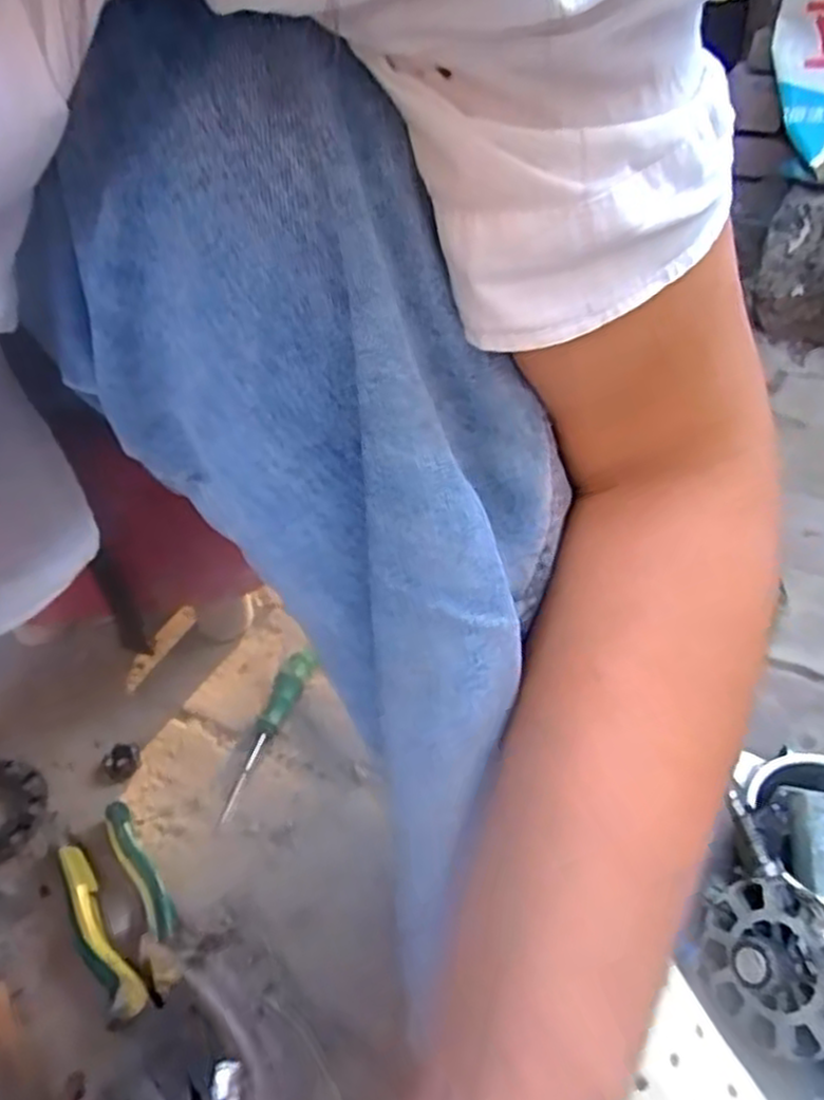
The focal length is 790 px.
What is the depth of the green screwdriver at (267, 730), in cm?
57.9
